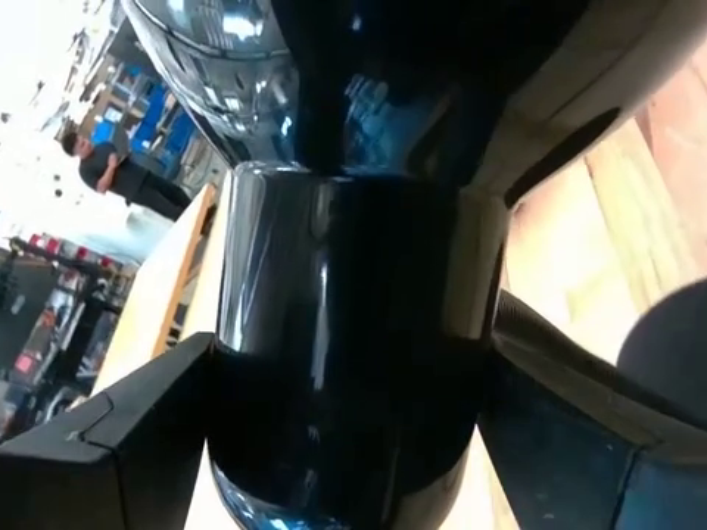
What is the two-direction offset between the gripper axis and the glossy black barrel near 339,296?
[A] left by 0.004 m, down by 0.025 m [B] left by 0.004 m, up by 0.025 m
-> [B]
